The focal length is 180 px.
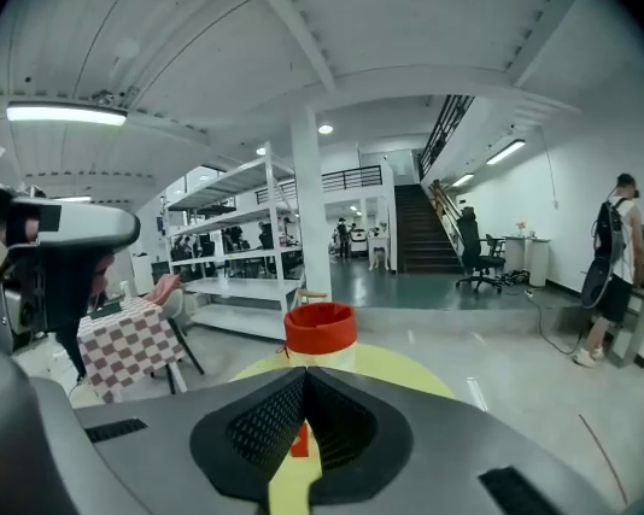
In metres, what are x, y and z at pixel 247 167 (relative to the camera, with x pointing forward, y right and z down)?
(1.487, -0.649, -0.822)

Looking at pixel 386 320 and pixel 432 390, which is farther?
pixel 386 320

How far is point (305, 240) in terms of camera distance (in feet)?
6.282

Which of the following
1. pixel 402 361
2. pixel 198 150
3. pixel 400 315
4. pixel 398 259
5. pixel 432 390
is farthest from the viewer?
pixel 398 259

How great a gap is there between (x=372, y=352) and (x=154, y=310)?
1326 millimetres

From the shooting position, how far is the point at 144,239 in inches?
135.42

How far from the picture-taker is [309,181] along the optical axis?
1.838m

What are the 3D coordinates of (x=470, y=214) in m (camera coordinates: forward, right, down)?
(2.337, 2.237, -0.694)

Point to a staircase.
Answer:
(420, 230)

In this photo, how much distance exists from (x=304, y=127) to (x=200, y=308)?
290.4 centimetres

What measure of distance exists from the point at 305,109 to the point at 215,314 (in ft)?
9.156

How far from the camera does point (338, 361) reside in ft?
1.212

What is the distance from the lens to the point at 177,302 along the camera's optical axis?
1.242 meters

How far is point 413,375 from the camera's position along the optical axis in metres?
0.408

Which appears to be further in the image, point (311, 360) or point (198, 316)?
point (198, 316)

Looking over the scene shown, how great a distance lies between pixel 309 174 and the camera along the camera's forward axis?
1826mm

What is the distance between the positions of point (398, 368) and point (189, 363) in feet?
6.359

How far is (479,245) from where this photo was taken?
2.185 meters
